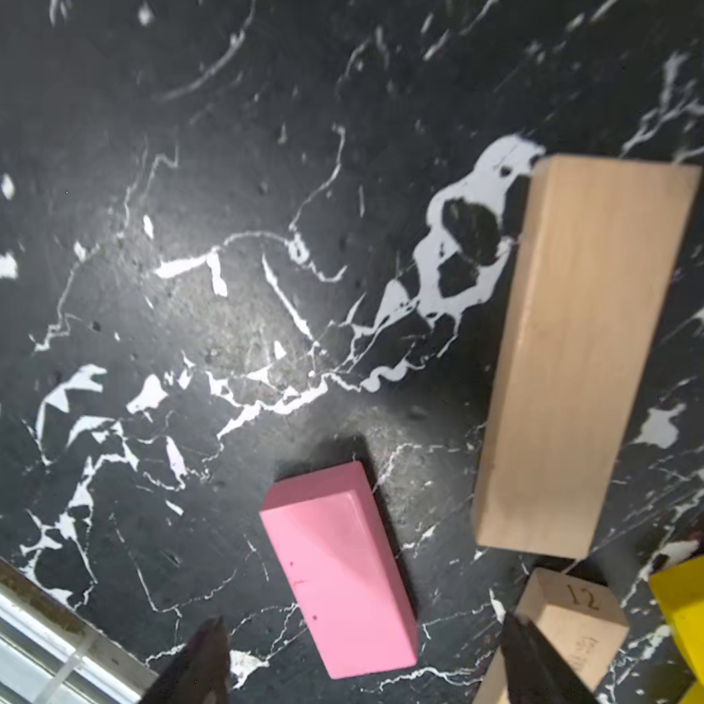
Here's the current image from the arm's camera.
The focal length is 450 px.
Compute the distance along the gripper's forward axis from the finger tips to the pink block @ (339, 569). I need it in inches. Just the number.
1.2
